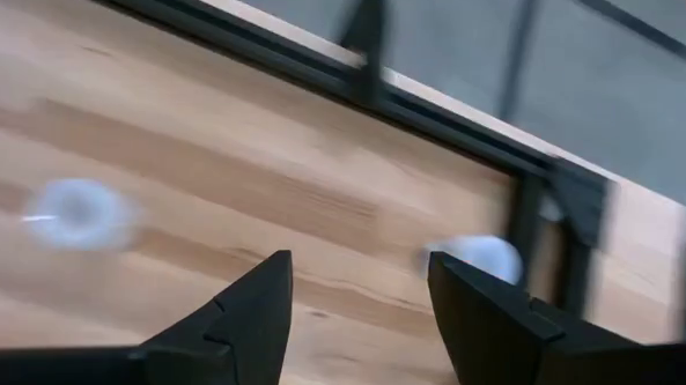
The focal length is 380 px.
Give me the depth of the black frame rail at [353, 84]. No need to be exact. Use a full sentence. The scene depth at the black frame rail at [353, 84] is 10 inches.
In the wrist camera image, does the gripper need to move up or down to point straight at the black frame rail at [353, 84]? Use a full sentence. In the gripper's camera frame, the direction toward the black frame rail at [353, 84] is up.
